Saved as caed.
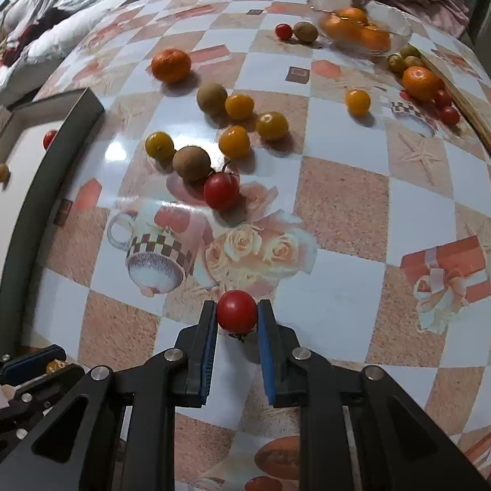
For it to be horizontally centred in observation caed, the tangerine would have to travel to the right.
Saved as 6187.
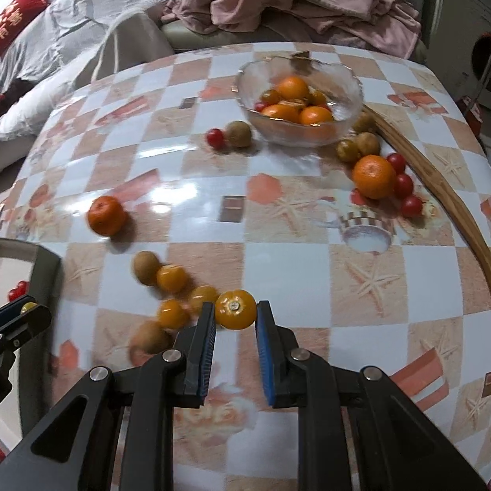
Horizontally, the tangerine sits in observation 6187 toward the right.
